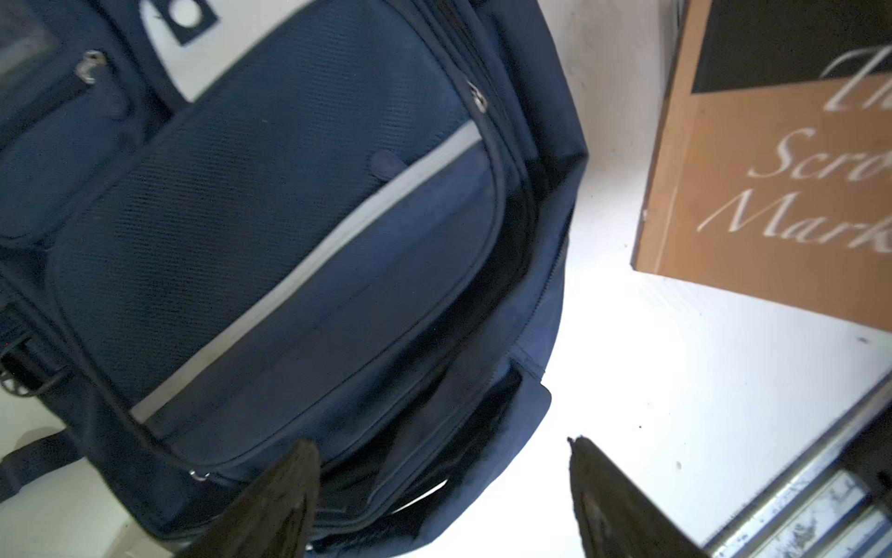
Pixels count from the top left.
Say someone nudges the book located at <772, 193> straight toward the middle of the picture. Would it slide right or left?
left

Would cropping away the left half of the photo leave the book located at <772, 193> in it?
yes

